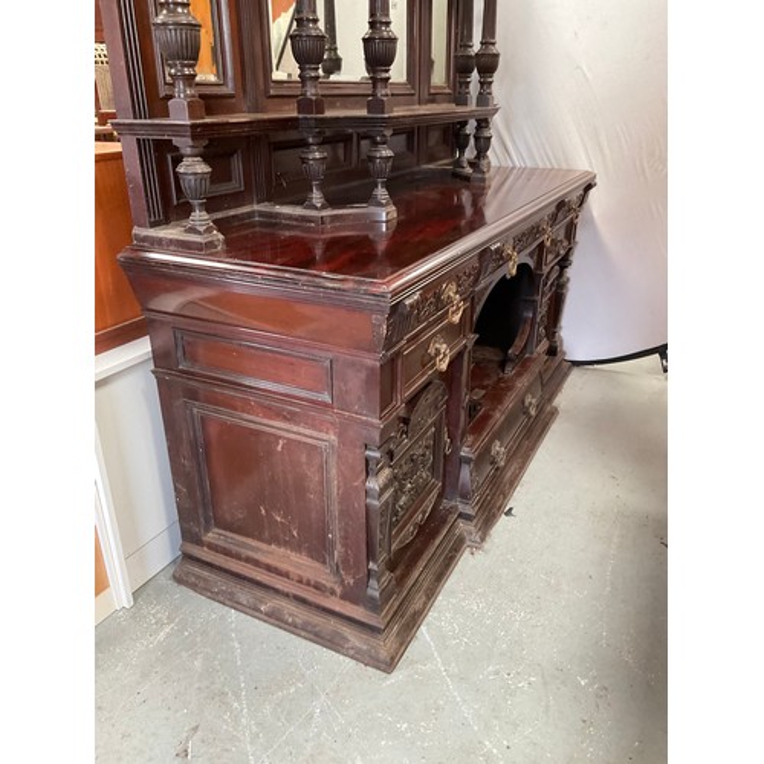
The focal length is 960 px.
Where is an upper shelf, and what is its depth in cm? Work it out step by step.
Pixel: (298, 123)
Edge pixels: (115, 129), (497, 110)
Size in the image = sqrt((497 - 115)^2 + (129 - 110)^2) = 382 px
Real size: about 106.5 cm
Distance from the camera = focal length * real size / size in the image = 960 * 106.5 / 382 = 267.6 cm
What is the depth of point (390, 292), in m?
2.317
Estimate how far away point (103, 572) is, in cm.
294.8
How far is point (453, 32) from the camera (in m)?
3.869
